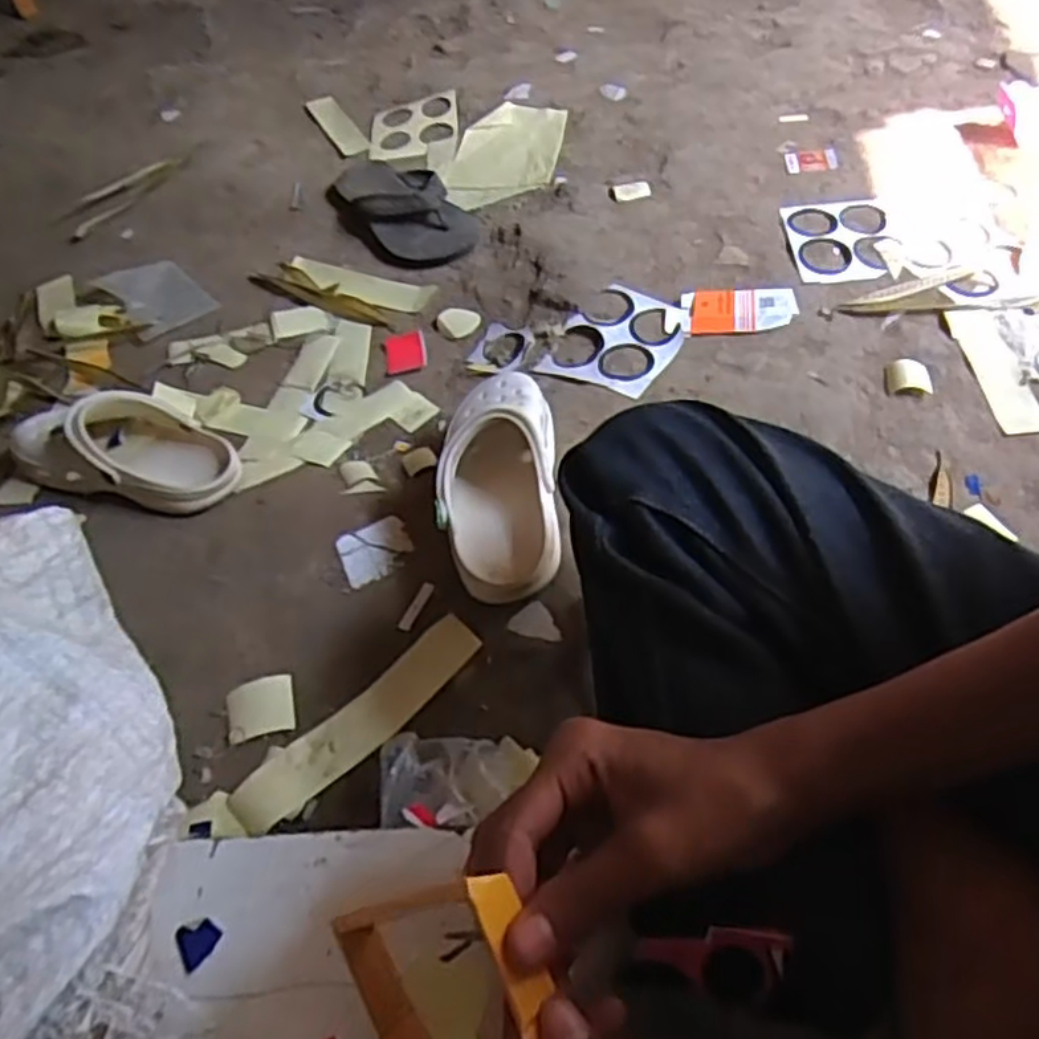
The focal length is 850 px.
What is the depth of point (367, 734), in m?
0.625
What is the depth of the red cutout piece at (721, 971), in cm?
38.6
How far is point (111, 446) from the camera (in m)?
0.783
